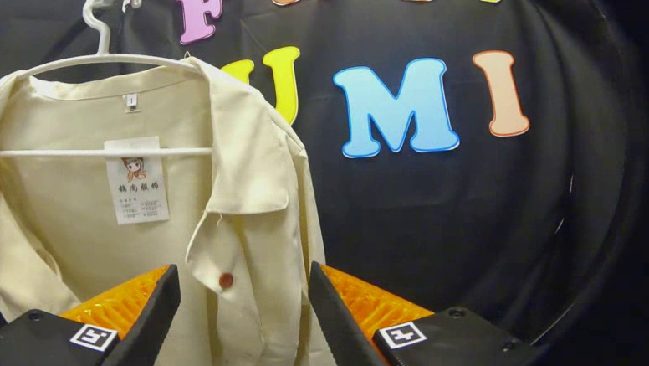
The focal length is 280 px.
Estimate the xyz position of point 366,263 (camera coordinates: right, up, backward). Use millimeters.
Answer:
(148, -288, -822)

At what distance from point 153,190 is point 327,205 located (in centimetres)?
62.7

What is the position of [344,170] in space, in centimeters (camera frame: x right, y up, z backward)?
(5.9, 4.0, -78.1)

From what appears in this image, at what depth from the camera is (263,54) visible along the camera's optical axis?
0.760 metres

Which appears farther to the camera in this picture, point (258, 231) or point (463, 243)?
point (463, 243)

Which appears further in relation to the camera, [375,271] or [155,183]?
[375,271]

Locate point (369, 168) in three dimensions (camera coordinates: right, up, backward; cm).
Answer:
(13.2, 4.4, -77.3)

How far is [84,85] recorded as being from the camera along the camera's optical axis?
154 mm

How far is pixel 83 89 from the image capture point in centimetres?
15.3

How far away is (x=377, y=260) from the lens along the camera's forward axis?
0.817 m

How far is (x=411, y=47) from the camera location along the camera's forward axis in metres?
0.690

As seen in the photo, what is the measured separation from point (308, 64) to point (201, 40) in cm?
44.4

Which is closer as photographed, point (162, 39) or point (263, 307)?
point (263, 307)

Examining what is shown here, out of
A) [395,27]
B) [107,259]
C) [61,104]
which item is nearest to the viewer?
[61,104]

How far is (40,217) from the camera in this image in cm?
15.5

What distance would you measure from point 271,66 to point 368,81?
0.310 meters

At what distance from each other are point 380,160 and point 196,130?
621mm

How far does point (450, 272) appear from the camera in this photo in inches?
31.50

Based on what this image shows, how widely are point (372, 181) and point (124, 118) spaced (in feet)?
2.226

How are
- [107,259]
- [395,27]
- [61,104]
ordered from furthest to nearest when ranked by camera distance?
[395,27]
[107,259]
[61,104]

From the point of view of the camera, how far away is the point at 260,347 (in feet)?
0.887

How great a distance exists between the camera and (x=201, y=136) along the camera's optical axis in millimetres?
209

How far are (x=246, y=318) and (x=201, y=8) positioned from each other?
1.137 metres
